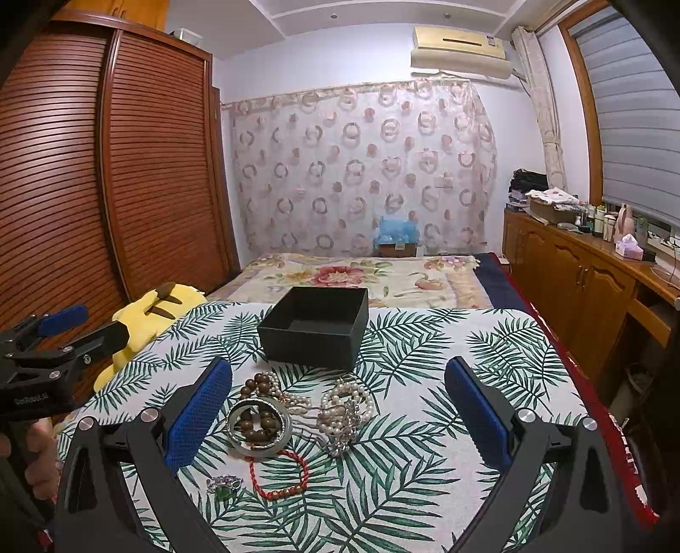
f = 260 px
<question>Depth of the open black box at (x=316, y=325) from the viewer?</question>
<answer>0.42 m</answer>
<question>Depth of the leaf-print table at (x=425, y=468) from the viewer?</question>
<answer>0.19 m</answer>
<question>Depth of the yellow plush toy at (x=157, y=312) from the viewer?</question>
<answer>0.66 m</answer>
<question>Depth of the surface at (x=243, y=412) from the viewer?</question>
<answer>0.25 m</answer>
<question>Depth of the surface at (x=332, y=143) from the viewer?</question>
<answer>1.96 m</answer>
